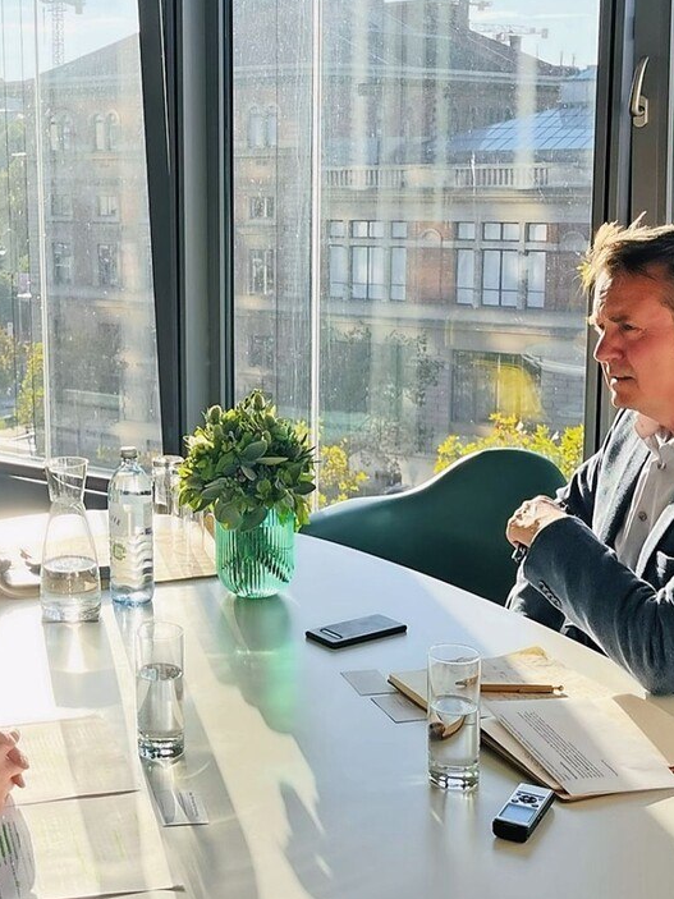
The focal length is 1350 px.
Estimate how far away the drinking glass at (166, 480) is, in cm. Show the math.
Opposite edges: (167, 454), (160, 514)
Physical span ≈ 13.1 cm
Apparent span = sqrt((167 - 160)^2 + (514 - 454)^2) = 60 px
Distance from the camera = focal length * physical span / apparent span = 1350 * 13.1 / 60 = 294.8 cm
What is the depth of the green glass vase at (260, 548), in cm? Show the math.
Opposite edges: (267, 509), (267, 597)
Physical span ≈ 16.0 cm
Apparent span = 597 - 509 = 88 px
Distance from the camera = focal length * physical span / apparent span = 1350 * 16.0 / 88 = 245.5 cm
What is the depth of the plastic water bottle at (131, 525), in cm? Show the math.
Opposite edges: (131, 446), (131, 606)
Physical span ≈ 29.8 cm
Apparent span = 606 - 446 = 160 px
Distance from the camera = focal length * physical span / apparent span = 1350 * 29.8 / 160 = 251.4 cm
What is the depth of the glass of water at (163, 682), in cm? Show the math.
Opposite edges: (157, 622), (159, 760)
Physical span ≈ 18.0 cm
Apparent span = sqrt((159 - 157)^2 + (760 - 622)^2) = 138 px
Distance from the camera = focal length * physical span / apparent span = 1350 * 18.0 / 138 = 176.1 cm
